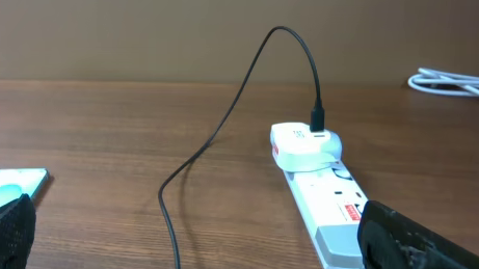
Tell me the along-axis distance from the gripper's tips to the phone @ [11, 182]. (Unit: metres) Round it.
0.23 metres
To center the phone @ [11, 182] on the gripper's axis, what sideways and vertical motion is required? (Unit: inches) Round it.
8 inches to the left, 7 inches down
